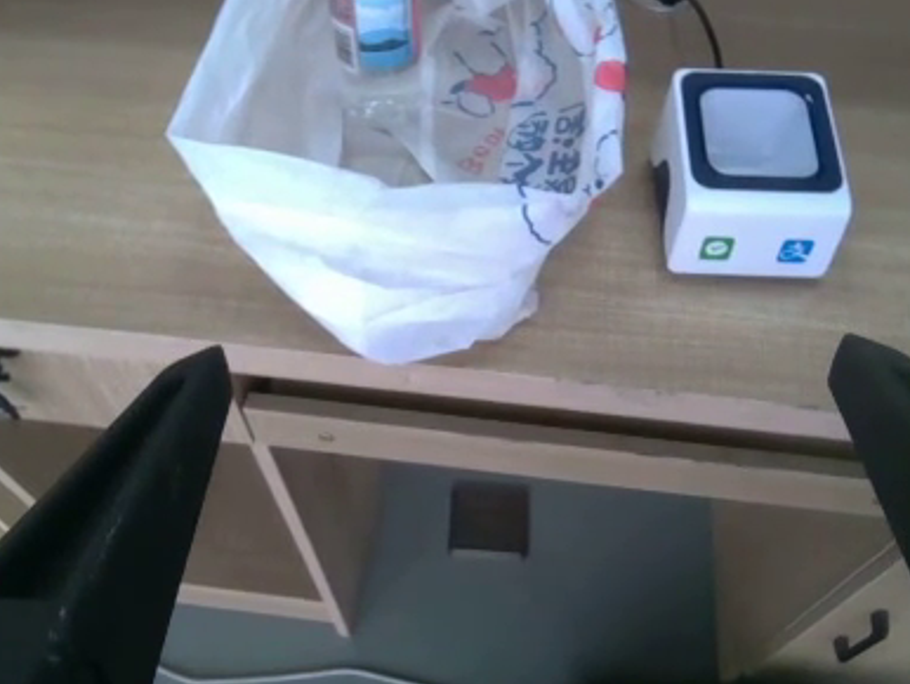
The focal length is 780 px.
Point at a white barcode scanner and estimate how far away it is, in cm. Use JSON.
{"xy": [750, 178], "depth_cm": 42.5}
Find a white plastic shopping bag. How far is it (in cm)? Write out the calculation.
Pixel: (399, 222)
Edge pixels: (185, 162), (621, 162)
Span in pixels = 621 - 185 = 436 px
Actual span ≈ 22.9 cm
Distance from the camera = focal length × actual span / span in pixels = 780 × 22.9 / 436 = 41.0 cm
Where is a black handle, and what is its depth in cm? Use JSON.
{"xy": [845, 649], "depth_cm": 78.4}
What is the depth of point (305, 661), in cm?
103.3
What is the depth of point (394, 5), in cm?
45.7
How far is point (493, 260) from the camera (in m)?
0.40
